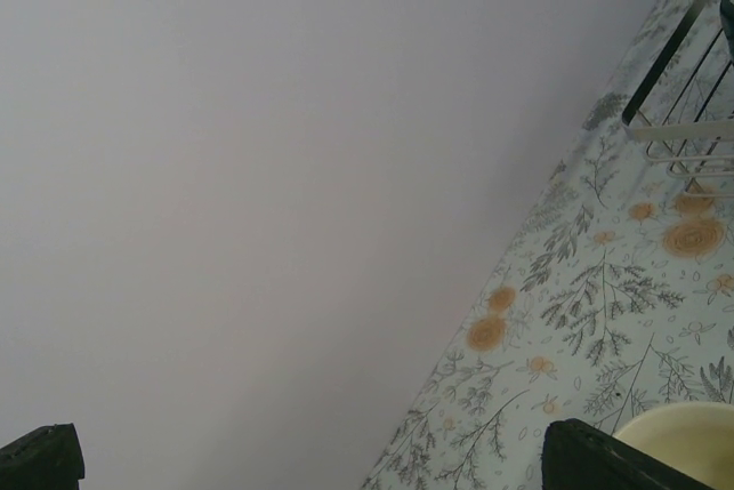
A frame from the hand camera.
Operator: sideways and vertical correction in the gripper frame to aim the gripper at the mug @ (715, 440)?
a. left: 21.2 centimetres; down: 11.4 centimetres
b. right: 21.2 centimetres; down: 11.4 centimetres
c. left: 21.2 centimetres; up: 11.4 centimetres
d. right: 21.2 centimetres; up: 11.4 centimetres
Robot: b
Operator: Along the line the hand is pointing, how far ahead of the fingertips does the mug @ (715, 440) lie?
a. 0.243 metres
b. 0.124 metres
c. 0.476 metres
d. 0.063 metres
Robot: b
